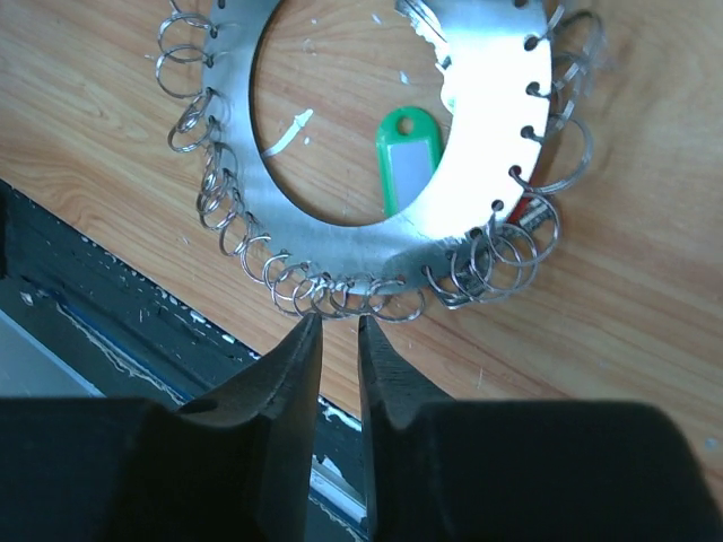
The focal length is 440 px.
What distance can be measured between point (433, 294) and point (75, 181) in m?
0.223

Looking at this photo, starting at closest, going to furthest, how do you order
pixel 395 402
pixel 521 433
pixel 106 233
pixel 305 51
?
pixel 521 433 → pixel 395 402 → pixel 305 51 → pixel 106 233

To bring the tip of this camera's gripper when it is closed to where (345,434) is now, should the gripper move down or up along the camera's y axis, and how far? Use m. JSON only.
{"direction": "down", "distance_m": 0.062}

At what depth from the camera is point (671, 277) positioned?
0.129 m

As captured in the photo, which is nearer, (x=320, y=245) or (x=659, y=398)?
(x=659, y=398)

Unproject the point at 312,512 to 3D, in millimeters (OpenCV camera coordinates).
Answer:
(-25, 136, 242)

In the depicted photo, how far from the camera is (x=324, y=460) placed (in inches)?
9.00

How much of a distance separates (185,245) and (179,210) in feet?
0.060

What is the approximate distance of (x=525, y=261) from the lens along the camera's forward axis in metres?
0.146

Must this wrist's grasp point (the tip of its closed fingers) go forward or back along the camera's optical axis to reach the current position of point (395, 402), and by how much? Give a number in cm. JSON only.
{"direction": "back", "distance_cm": 7.2}

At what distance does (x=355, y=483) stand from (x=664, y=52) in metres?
0.216

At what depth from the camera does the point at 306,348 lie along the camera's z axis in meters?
0.111

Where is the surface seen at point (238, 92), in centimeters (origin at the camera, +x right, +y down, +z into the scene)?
(-4.9, -7.2, 17.8)

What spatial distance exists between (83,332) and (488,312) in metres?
0.276

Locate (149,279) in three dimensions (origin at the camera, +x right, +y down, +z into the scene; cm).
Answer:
(-12.1, 0.7, 25.3)

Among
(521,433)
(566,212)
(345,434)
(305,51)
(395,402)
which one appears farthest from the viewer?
(345,434)

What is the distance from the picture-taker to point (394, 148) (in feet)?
0.511

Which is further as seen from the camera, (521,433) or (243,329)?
(243,329)

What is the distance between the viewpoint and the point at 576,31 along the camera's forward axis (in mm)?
121

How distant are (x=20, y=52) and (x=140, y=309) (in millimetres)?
158

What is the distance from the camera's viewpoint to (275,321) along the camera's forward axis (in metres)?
0.214

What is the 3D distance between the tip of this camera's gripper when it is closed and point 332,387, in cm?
7.1

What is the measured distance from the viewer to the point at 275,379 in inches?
3.49

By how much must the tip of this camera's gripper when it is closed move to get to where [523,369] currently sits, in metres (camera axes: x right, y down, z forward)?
(0.067, 0.018, 0.011)

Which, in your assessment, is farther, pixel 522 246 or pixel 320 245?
pixel 320 245

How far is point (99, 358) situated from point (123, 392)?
29 mm

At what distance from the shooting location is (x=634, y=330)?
0.139 meters
